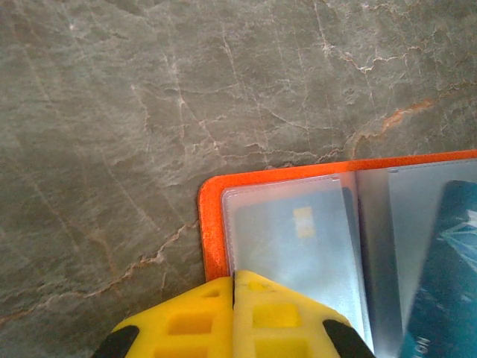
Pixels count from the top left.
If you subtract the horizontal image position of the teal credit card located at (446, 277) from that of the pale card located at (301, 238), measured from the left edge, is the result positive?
no
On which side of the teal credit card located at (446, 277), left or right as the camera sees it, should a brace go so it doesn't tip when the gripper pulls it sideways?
left
